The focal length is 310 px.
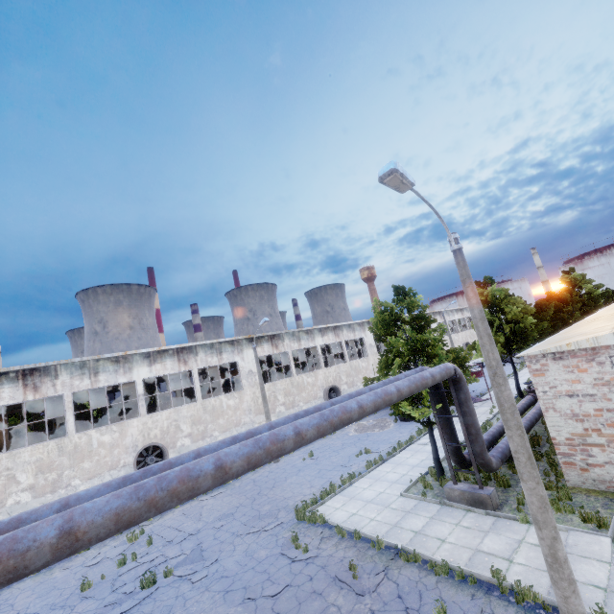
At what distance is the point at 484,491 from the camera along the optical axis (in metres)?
11.4

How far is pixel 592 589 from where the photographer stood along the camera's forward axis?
7.30 m

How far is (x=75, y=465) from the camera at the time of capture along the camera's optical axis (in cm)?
1886

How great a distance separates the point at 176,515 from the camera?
17.0 metres

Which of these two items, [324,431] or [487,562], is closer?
[324,431]

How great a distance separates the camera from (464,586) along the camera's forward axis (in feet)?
26.8

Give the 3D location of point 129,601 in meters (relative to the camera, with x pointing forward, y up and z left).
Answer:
(10.66, -10.21, 6.15)

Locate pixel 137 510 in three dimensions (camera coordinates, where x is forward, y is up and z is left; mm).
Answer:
(4688, -3113, 2585)

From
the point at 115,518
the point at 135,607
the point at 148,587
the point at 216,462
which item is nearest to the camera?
the point at 115,518

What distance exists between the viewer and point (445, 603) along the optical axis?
25.5ft

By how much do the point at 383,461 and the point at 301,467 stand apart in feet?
18.2

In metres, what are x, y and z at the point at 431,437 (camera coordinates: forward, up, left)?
(14.38, -6.13, -5.82)

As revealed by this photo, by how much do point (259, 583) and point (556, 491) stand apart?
1099cm

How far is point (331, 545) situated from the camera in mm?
11242

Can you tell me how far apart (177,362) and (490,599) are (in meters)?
22.4

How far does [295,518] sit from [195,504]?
25.2ft

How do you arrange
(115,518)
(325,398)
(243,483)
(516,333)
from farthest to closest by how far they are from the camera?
(325,398), (516,333), (243,483), (115,518)

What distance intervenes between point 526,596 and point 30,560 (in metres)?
10.2

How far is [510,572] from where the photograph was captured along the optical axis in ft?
27.2

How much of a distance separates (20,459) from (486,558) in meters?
23.2

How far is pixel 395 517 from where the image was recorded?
476 inches

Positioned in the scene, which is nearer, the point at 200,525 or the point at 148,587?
the point at 148,587

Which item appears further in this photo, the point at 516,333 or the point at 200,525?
the point at 516,333
